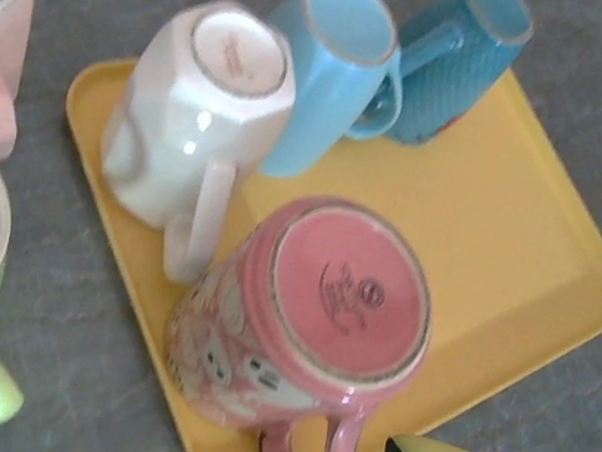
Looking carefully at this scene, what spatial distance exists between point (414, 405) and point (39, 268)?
235 mm

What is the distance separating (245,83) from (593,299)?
14.20 inches

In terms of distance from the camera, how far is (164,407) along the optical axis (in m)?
0.292

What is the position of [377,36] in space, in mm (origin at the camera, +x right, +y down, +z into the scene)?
(40, -100, 315)

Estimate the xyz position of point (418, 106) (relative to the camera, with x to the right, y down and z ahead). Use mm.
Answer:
(79, -81, 408)

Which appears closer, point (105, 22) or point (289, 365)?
point (289, 365)

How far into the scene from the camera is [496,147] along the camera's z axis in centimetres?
49.3

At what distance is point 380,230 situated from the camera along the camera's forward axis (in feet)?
0.808

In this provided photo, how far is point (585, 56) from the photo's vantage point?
24.29 inches

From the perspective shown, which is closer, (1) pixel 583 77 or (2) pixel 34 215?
(2) pixel 34 215

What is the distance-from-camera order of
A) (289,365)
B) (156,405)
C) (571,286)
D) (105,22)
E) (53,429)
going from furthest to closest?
(571,286) > (105,22) > (156,405) > (53,429) > (289,365)

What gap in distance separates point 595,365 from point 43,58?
443 millimetres

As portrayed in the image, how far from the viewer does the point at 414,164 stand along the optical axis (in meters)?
0.442

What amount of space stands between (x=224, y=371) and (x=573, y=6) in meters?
0.588

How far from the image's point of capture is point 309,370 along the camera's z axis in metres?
0.206

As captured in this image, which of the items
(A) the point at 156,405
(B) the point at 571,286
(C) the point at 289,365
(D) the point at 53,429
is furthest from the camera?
(B) the point at 571,286

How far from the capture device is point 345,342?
0.220 meters

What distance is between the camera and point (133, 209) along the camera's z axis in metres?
0.308

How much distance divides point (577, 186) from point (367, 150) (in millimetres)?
219

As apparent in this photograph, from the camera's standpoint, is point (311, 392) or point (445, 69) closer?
point (311, 392)

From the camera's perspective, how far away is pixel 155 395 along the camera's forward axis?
11.49 inches

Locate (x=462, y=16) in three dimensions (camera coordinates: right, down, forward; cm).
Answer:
(9.7, -12.6, 36.5)

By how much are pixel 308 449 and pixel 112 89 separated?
0.784ft
